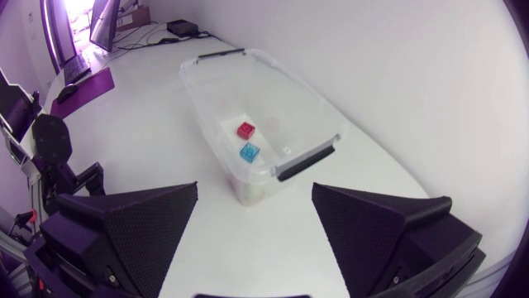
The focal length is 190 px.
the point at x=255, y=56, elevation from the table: 16.6 cm
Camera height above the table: 34.5 cm
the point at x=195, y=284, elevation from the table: 0.0 cm
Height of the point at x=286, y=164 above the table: 17.2 cm
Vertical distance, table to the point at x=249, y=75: 11.8 cm
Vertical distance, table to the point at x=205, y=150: 0.0 cm
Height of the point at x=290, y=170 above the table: 16.3 cm
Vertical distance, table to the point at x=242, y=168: 17.7 cm
